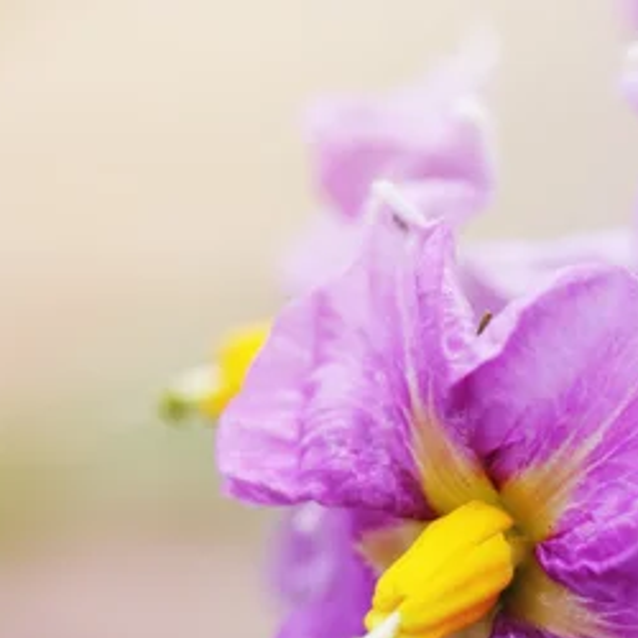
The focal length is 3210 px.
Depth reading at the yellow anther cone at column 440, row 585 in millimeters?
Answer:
133
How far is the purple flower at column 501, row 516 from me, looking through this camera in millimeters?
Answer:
137
